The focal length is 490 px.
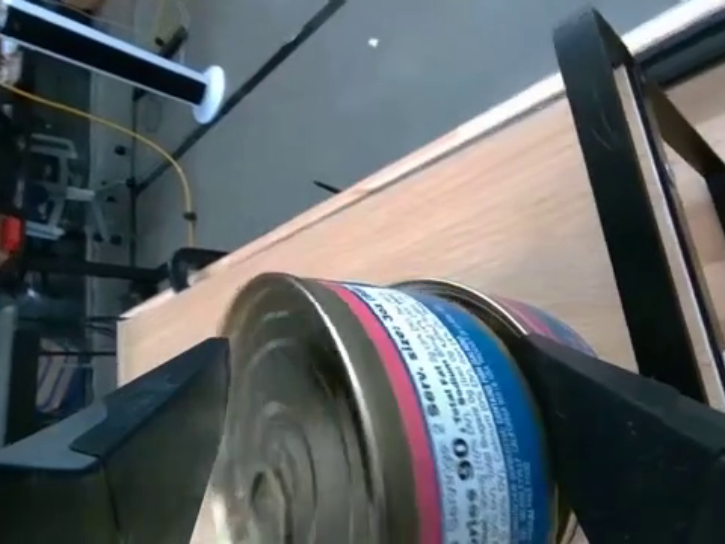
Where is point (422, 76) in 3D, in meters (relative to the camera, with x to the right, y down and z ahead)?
(0.178, -0.593, 1.491)

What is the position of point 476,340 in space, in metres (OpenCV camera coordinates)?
(0.022, 0.013, 0.097)

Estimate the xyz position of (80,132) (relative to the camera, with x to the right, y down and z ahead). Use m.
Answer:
(-1.843, -0.914, 3.065)

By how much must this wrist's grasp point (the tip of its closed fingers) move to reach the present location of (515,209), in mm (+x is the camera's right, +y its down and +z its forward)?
(48, -40, 61)

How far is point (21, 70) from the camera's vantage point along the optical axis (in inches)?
81.66

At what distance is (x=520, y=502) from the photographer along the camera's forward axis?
8.4cm

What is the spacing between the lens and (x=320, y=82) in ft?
6.022

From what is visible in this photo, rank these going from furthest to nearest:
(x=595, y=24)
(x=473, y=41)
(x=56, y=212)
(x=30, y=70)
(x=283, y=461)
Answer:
(x=56, y=212) → (x=30, y=70) → (x=473, y=41) → (x=595, y=24) → (x=283, y=461)

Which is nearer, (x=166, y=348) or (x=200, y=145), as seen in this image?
(x=166, y=348)

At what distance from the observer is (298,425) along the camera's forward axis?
0.093 meters

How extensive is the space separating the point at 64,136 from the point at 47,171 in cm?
28.2

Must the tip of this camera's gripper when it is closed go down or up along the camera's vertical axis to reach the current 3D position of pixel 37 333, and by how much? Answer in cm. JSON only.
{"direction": "down", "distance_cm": 9.0}

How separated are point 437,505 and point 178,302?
0.985ft

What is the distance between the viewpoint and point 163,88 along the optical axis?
2.226 m

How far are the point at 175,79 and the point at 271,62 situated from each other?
19.95 inches

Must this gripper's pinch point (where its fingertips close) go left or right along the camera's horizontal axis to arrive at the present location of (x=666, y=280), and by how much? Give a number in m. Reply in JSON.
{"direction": "right", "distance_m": 0.058}

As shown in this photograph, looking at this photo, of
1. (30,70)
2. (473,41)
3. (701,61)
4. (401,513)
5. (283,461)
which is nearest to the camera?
(401,513)

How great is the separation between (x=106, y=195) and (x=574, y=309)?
3.472m

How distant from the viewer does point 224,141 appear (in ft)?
7.554

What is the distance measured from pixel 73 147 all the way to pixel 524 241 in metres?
3.489

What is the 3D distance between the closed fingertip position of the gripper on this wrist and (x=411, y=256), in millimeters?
95

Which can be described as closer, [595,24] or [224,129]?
[595,24]

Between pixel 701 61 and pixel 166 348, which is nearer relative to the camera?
pixel 701 61

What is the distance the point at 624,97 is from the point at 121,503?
12.7 centimetres

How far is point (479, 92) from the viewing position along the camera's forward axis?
1.346 m

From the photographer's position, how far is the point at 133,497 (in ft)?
0.208

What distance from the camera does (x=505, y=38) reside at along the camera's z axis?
1310 millimetres
